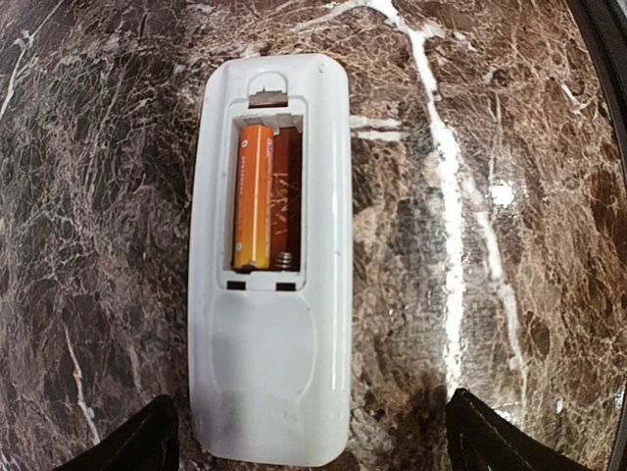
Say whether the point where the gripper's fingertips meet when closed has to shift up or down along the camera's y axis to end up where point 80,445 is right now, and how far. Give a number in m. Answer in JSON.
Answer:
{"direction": "down", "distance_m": 0.038}

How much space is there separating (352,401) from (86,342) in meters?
0.10

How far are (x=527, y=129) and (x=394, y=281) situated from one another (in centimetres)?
8.2

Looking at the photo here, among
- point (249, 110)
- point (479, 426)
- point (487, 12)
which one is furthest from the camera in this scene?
point (487, 12)

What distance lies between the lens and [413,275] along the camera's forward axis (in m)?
0.10

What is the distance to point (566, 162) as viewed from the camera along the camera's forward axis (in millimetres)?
105

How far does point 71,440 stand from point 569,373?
21.0cm

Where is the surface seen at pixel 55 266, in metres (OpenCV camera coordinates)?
(-0.108, 0.013, 0.117)

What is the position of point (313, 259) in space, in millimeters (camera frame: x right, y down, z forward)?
(2, 6, 88)

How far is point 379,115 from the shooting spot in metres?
0.11

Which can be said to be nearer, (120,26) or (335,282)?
(335,282)

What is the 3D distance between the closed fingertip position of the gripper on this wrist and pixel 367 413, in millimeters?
20

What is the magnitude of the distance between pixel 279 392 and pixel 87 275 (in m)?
0.09

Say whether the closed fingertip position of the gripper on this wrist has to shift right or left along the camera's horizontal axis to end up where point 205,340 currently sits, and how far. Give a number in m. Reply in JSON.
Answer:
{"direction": "left", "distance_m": 0.031}

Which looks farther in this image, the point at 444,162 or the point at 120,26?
the point at 120,26

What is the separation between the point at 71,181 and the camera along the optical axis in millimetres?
122

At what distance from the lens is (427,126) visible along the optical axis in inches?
4.39

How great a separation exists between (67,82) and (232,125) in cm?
11.6

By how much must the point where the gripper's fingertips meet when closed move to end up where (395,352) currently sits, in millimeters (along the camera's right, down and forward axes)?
(27, -17, 9)

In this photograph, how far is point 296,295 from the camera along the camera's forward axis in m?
0.09

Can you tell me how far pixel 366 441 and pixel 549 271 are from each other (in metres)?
0.09

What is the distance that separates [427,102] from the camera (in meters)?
0.11

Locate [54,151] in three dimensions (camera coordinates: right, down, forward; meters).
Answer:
(-0.119, -0.040, 0.125)

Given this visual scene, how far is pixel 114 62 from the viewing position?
12.9cm

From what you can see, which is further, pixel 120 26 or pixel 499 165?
pixel 120 26

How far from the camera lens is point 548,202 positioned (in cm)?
10.4

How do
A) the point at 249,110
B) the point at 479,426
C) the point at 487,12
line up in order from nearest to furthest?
1. the point at 479,426
2. the point at 249,110
3. the point at 487,12
